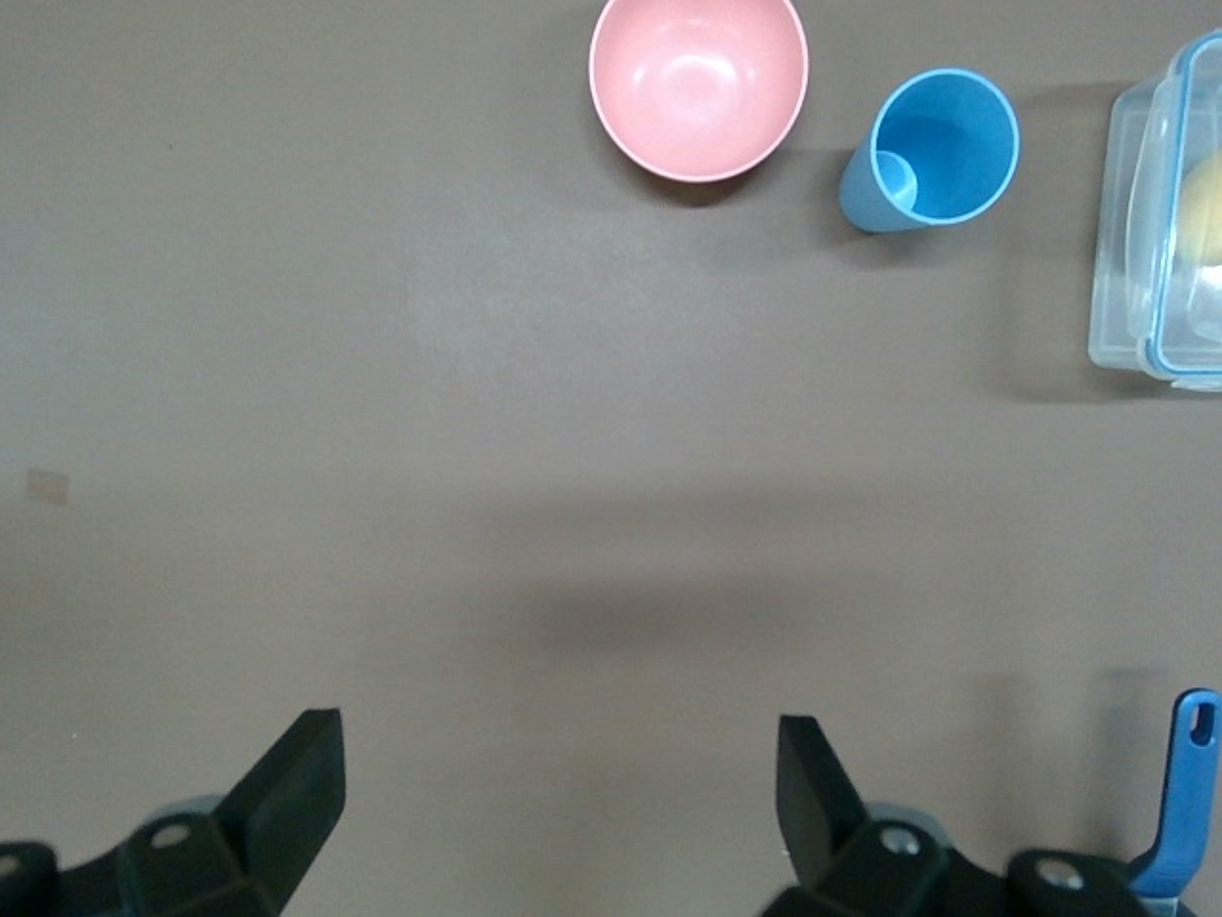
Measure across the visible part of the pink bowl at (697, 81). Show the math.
Real span: about 13.4 cm
Opposite edges: (592, 90), (804, 90)
Apparent span = 804 - 592 = 212 px
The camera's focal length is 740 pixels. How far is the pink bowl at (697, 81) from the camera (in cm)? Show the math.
Distance = focal length * real span / apparent span = 740 * 13.4 / 212 = 46.8 cm
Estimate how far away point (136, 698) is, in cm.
55.9
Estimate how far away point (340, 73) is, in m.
0.504
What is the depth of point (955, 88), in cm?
41.8
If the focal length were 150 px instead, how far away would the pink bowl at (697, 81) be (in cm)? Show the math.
Distance = focal length * real span / apparent span = 150 * 13.4 / 212 = 9.5 cm
